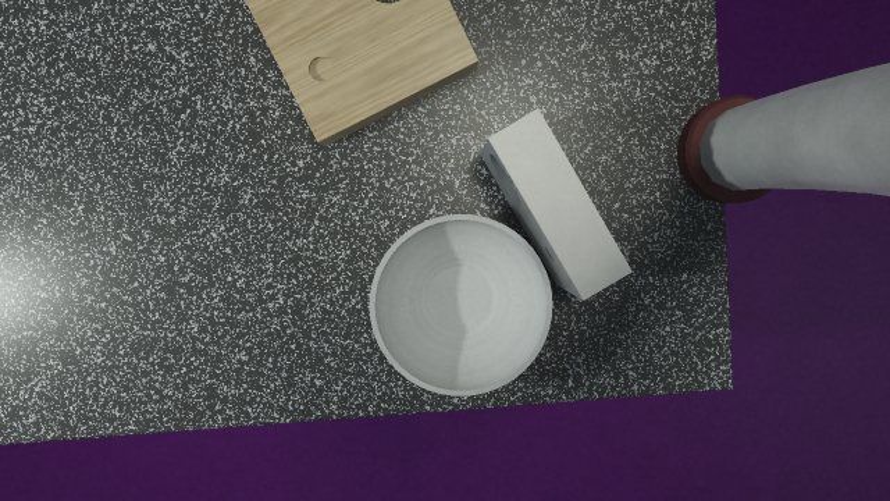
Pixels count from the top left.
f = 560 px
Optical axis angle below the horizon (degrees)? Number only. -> 86
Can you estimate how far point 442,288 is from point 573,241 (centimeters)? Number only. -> 14
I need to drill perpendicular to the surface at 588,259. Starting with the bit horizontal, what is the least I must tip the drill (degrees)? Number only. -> 90
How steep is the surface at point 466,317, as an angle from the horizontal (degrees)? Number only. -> 0
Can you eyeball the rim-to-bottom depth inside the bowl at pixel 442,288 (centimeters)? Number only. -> 4
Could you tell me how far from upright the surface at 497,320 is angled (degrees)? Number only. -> 60
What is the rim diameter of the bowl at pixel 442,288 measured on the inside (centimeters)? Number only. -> 14
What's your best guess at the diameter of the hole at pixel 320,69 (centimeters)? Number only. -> 2
